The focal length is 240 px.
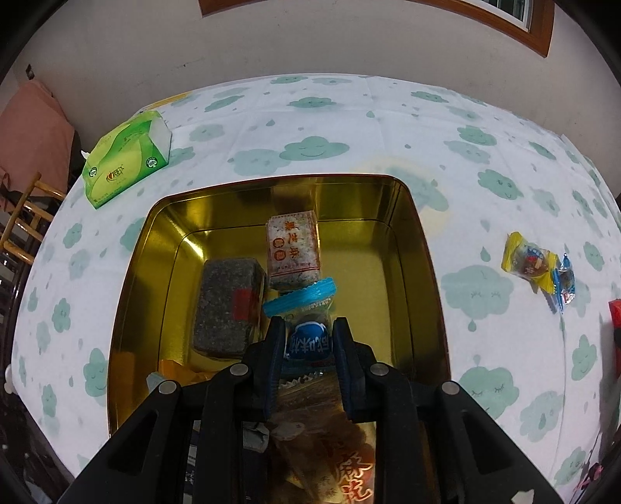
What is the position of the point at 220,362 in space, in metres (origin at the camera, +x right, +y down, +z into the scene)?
(-0.057, 0.064, 0.138)

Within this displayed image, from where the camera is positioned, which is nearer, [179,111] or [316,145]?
[316,145]

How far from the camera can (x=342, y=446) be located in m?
0.08

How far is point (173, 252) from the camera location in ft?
0.55

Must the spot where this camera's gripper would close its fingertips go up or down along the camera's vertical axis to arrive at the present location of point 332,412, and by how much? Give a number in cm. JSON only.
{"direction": "down", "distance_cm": 2.7}

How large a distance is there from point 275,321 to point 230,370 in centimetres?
3.4

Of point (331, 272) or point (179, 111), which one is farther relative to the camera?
point (179, 111)

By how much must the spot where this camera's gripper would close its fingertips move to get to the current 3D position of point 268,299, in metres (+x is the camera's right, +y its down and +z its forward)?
(-0.026, -0.012, 0.020)

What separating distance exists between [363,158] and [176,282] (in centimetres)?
20.2

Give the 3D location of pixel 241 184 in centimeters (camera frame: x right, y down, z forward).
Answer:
(-4.3, -5.0, 14.3)

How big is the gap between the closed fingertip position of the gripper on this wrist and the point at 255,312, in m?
0.03

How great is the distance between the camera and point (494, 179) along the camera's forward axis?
195 mm

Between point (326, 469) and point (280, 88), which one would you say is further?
point (280, 88)

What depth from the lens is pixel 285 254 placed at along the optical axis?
0.14 m

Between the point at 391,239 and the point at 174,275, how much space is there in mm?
168

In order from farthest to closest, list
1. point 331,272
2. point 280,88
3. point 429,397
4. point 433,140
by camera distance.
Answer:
point 280,88 → point 433,140 → point 331,272 → point 429,397

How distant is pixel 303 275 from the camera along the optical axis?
13.7 centimetres

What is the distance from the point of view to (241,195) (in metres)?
0.15

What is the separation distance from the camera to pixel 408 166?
20.6cm

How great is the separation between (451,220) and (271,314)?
16.2cm

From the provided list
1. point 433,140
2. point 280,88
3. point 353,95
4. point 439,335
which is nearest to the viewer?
point 439,335

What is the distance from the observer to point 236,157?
0.759 feet

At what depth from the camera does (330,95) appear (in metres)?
0.29

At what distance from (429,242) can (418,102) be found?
264 millimetres

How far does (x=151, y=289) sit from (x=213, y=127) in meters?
0.25

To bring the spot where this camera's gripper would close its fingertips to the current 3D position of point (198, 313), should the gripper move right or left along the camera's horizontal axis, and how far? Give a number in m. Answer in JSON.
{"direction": "left", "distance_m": 0.064}

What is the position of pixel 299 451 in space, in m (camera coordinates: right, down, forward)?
(-0.004, 0.076, 0.075)
